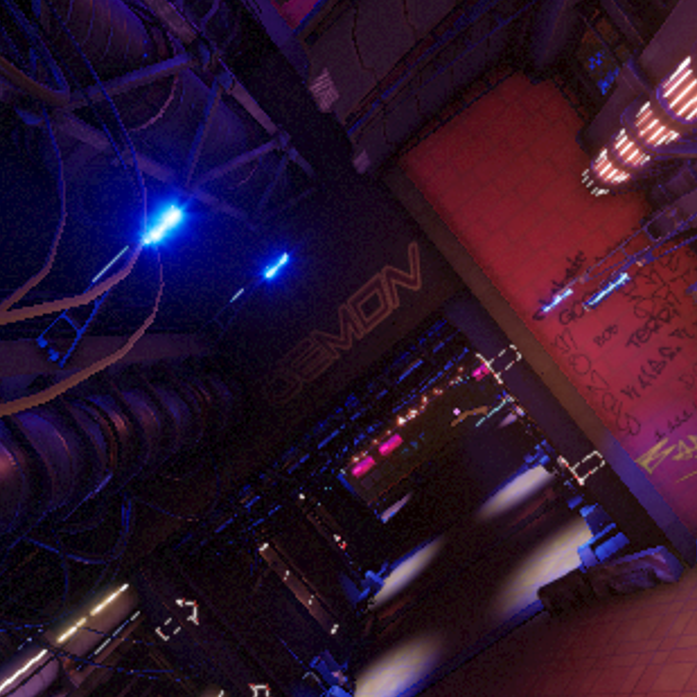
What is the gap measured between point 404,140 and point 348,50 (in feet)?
23.0

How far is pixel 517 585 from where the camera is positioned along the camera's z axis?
2467cm

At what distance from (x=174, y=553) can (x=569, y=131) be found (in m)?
18.3

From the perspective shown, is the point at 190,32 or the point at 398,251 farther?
the point at 398,251

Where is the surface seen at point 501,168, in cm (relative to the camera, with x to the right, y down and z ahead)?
(362, -405, 1841)

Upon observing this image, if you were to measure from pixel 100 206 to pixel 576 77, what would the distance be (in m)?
12.4

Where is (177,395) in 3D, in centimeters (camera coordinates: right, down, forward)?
(-393, 119, 1654)

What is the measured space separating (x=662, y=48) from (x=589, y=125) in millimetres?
5729

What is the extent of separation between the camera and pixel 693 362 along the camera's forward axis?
17892 mm

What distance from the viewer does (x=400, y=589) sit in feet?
114

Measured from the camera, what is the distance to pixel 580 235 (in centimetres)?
1820

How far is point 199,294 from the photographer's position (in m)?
21.7

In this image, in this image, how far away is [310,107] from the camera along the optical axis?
21.3 metres

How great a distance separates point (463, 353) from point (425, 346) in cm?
180

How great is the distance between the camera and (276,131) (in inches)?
628

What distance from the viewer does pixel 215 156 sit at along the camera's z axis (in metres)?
15.0

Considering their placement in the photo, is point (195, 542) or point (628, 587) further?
point (195, 542)

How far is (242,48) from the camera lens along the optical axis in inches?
803

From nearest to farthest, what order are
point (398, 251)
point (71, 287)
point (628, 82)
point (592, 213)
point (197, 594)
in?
point (628, 82)
point (592, 213)
point (398, 251)
point (71, 287)
point (197, 594)

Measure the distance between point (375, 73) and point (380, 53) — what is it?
0.64 meters

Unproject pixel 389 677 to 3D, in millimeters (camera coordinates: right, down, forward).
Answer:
(1522, 12308, 25106)

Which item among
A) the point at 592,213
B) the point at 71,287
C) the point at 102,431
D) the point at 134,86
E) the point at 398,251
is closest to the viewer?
the point at 134,86

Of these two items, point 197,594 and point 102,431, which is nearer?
point 102,431
